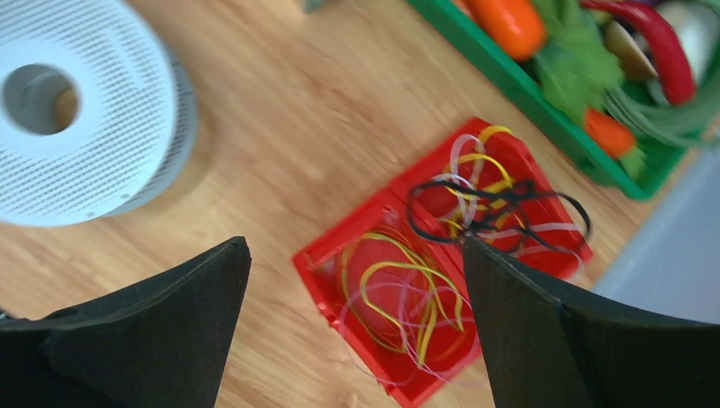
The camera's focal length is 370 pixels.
In the picture, would the green tray at (604, 174) be moved right or left to get to the spool at (83, 170)?
1. right
2. left
2

Would advancing the gripper 10 inches along its pointing direction carry the fingertips beyond the point level with the green tray at (604, 174)?
1. No
2. Yes
2

